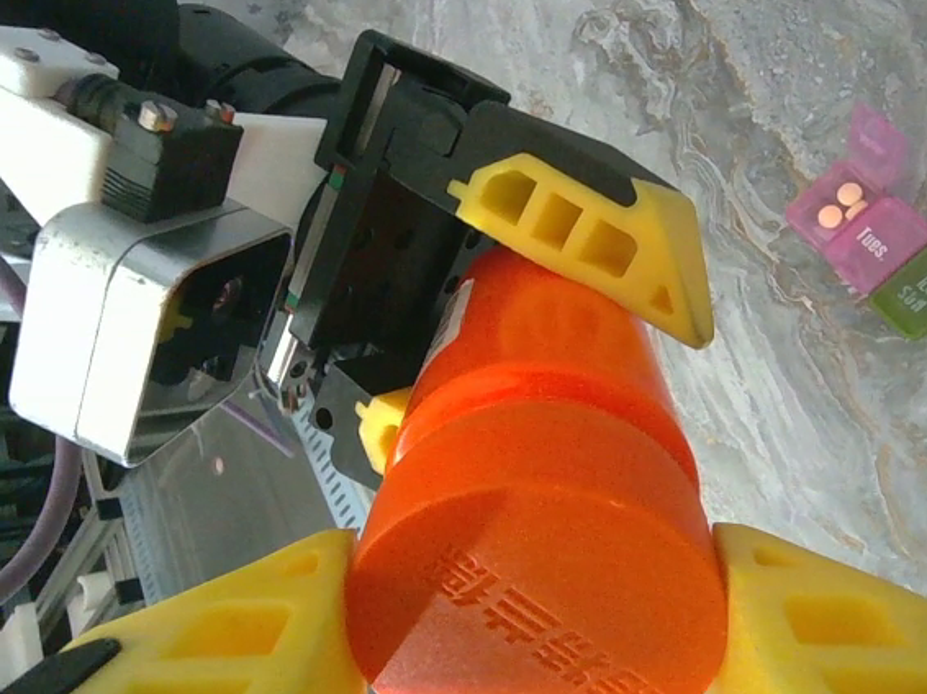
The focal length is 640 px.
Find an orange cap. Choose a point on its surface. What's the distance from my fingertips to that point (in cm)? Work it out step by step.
Where the fingertips would meet: at (533, 566), depth ≈ 9.3 cm
Orange cap: at (536, 576), depth ≈ 7.7 cm
Forward = object depth − fingertip depth = 7.7 − 9.3 = -1.6 cm
Right of the fingertips ≈ 0.0 cm
Down from the fingertips ≈ -0.5 cm
Total distance = √(forward² + right² + down²) = √((-1.6)² + 0.0² + (-0.5)²) = 1.7 cm
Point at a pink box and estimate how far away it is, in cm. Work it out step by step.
Position in the image: (868, 249)
Opposite edges: (856, 218), (899, 267)
Span in pixels = √((899 − 856)² + (267 − 218)²) = 65 px
Real span ≈ 2.9 cm
Depth = focal length × real span / span in pixels = 640 × 2.9 / 65 = 28.6 cm
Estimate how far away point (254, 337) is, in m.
0.137
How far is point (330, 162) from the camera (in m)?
0.152
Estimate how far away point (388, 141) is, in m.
0.142
